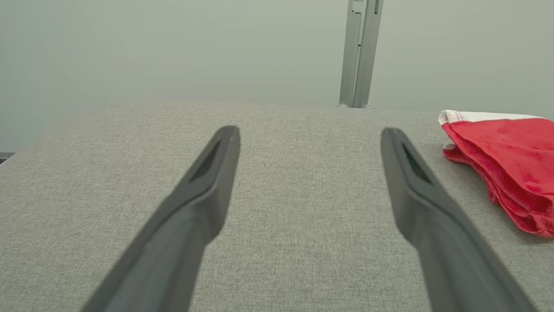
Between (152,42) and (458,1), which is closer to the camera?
(458,1)

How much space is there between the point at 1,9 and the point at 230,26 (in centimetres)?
54.1

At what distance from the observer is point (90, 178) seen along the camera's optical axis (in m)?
0.37

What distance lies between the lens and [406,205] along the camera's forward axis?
0.09 metres

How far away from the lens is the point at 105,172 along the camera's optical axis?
380 millimetres

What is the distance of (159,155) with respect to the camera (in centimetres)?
40.3

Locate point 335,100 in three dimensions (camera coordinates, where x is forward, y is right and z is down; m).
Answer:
(0.868, 0.154, -0.145)

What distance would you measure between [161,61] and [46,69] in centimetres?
29.6

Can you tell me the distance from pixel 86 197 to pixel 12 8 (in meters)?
0.73

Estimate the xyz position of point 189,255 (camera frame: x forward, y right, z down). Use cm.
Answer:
(7.5, -1.8, 2.0)

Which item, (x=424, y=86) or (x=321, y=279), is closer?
(x=321, y=279)

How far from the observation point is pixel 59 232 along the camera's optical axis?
1.015 ft

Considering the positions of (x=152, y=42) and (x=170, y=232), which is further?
(x=152, y=42)

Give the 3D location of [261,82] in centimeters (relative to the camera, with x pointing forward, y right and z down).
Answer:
(85.4, -3.7, -18.6)

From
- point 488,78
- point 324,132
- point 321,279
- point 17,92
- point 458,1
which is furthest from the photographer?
point 17,92

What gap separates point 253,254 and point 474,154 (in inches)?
9.16

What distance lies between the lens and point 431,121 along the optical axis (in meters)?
0.48

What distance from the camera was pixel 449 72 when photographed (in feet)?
2.65

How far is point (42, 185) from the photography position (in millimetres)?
370

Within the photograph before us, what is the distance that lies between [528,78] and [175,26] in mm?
883

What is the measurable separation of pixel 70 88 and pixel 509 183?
0.97 m

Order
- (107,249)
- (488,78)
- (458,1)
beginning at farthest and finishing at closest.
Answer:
(488,78), (458,1), (107,249)

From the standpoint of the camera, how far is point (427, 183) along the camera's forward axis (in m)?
0.09
